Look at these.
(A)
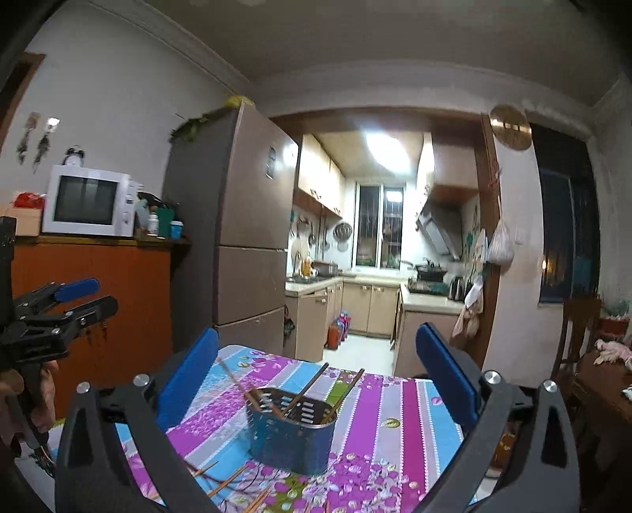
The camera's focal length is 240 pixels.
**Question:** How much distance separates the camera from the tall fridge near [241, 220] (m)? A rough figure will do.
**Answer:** 1.0

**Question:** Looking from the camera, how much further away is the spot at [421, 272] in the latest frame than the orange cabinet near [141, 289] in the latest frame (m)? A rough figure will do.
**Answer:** 1.4

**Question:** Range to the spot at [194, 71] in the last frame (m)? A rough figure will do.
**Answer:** 1.1

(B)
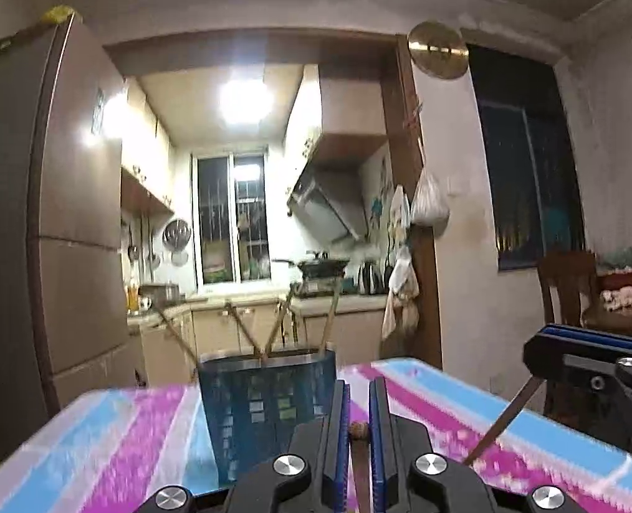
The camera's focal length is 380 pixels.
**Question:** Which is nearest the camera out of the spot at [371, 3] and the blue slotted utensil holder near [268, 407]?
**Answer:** blue slotted utensil holder near [268, 407]

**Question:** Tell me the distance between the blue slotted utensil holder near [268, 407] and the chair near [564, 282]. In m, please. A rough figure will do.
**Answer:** 1.9

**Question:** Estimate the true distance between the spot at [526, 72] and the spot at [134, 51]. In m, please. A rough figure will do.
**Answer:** 2.2

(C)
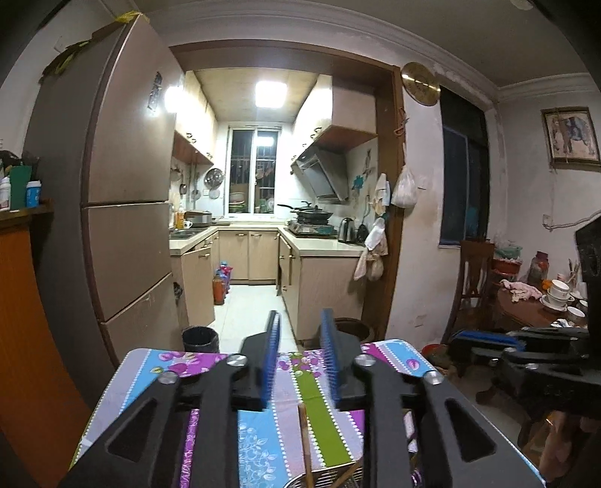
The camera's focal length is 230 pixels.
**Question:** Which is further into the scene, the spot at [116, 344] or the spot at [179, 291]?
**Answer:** spot at [179, 291]

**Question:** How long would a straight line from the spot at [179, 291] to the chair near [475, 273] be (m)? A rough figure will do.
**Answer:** 2.3

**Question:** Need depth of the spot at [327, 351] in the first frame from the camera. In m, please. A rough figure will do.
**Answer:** 2.6

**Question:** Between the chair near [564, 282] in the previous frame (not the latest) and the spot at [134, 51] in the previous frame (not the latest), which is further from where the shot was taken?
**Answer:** chair near [564, 282] in the previous frame (not the latest)

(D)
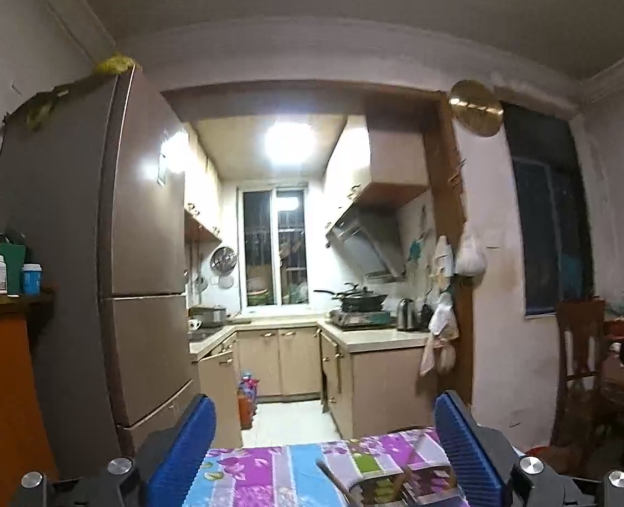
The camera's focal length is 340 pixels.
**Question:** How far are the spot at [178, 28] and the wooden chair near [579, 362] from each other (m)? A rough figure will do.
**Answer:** 3.0

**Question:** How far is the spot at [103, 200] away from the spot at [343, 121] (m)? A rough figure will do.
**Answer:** 2.0

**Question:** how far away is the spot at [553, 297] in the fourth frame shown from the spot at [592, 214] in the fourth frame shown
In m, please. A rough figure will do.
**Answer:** 0.8

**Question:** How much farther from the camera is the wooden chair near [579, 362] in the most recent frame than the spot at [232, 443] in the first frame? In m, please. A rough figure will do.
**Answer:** 1.1

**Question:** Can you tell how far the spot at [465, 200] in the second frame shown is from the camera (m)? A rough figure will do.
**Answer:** 1.7

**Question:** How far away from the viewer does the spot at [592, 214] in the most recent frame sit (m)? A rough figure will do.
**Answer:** 1.8

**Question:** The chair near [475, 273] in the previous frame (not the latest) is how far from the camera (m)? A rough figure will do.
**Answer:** 1.5

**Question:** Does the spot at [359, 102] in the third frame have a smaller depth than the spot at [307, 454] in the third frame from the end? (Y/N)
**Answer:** N.

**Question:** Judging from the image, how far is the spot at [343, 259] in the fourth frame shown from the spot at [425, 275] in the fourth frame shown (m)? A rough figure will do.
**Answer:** 1.6

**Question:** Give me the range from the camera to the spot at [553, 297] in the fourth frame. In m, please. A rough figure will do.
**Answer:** 1.7

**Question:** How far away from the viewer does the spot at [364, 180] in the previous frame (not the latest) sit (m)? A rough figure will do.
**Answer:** 1.8

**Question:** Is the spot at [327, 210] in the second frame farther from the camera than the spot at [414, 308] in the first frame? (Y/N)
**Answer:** Y.

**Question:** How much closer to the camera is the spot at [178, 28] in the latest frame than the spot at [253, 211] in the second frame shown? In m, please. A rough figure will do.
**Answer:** 2.3

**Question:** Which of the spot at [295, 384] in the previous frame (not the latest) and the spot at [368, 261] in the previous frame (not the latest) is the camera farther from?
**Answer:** spot at [368, 261] in the previous frame (not the latest)

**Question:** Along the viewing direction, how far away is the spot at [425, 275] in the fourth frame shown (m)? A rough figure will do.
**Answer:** 2.0

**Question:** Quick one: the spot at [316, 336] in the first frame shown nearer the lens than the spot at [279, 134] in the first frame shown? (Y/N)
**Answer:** N.

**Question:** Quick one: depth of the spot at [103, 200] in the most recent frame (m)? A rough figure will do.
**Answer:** 0.8

